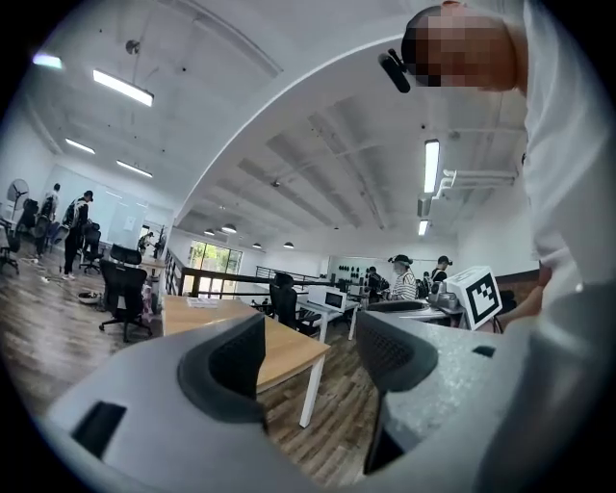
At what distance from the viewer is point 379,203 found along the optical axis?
3.971 meters

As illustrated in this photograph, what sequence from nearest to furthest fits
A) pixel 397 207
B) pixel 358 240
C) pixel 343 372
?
1. pixel 343 372
2. pixel 397 207
3. pixel 358 240

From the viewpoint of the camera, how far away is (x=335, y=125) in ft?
6.386

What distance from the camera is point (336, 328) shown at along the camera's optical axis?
3.023 meters

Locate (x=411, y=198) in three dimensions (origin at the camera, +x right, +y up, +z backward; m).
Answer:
(2.727, 1.236, -3.368)

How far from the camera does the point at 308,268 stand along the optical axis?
6.380m

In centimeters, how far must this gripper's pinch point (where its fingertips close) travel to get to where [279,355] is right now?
74.4

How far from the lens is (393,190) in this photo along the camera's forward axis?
10.735 ft

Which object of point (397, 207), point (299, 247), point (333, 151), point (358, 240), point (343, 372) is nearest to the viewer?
point (343, 372)

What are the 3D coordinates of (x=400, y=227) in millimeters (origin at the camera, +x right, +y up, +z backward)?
(3616, 677, -5244)

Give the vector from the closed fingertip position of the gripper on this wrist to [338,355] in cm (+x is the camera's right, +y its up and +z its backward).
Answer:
(41.1, -159.7, -172.5)

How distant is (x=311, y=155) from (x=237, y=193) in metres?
3.185

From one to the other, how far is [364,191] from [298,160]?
1732 mm

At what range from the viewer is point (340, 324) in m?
3.354

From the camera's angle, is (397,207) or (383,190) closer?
(383,190)

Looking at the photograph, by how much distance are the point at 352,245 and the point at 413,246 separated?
240.5 cm

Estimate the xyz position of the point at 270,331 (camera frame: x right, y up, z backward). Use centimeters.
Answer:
(-26.7, -59.6, -89.2)

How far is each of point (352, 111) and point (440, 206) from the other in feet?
10.875

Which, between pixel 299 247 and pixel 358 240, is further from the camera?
pixel 299 247

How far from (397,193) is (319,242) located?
402.5 centimetres

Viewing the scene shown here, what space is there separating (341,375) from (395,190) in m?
3.916

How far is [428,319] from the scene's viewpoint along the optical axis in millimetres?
143

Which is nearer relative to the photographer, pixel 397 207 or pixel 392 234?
pixel 397 207

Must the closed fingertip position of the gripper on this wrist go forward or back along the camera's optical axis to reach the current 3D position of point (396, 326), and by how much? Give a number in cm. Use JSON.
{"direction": "back", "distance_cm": 4.8}

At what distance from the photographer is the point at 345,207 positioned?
16.511ft

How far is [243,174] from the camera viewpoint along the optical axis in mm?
3839

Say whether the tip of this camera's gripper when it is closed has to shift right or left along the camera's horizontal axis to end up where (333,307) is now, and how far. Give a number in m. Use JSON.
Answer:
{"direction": "right", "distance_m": 0.292}
